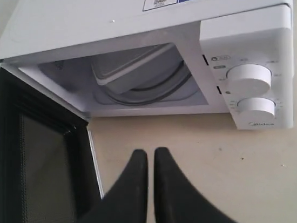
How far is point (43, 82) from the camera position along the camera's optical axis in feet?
1.629

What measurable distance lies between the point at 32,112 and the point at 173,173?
0.456 meters

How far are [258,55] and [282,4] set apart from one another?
0.051m

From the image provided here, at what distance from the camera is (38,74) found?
1.598 ft

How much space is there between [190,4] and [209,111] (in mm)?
237

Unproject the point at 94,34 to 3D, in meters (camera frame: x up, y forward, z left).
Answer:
(0.101, 0.342, 0.070)

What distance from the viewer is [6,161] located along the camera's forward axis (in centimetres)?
36.5

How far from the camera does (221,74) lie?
305mm

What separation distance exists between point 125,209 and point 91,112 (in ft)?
1.729

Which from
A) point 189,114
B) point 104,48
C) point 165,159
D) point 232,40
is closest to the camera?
point 165,159

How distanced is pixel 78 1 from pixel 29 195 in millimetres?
292

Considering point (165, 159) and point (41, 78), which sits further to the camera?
point (41, 78)

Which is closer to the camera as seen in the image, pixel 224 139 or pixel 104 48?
pixel 104 48

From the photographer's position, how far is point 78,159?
1.796 feet

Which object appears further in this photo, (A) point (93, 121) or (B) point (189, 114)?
(A) point (93, 121)

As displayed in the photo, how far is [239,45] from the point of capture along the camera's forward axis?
0.837 feet

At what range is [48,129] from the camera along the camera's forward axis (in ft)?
1.706

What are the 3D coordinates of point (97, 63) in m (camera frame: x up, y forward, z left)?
(0.095, 0.521, 0.101)

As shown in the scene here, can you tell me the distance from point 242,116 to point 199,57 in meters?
0.105

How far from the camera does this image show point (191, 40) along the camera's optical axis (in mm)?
301

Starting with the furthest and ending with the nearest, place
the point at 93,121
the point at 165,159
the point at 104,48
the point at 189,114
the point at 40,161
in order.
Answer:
the point at 93,121
the point at 189,114
the point at 40,161
the point at 104,48
the point at 165,159

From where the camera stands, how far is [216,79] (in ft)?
1.040

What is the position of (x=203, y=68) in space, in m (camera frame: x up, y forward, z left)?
(0.058, 0.356, -0.075)
